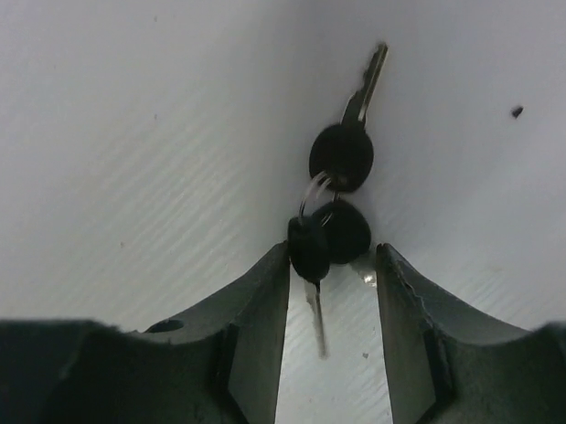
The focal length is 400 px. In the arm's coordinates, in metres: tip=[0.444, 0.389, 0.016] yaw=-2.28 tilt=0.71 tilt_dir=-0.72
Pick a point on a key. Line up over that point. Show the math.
Key: pixel (345, 223)
Where the gripper would land: (332, 250)
Gap right in the picture ≈ 0.005 m
Gap up in the picture ≈ 0.011 m
Picture right, in the arm's axes = (cos(yaw), sin(yaw)) = (cos(-2.28), sin(-2.28)) = (-0.651, -0.759)
Picture up, in the arm's axes = (-sin(yaw), cos(yaw)) = (0.759, -0.651)
Move = gap right * picture right + gap up * picture up = 0.005 * (-0.651, -0.759) + 0.011 * (0.759, -0.651) = (0.005, -0.011) m
Target = tip + move = (0.444, 0.389) + (0.005, -0.011) = (0.449, 0.378) m
Length of the move = sqrt(0.005^2 + (-0.011)^2) = 0.012 m
Lined up to begin with (within 0.02 m)? 0.012 < 0.02, so yes
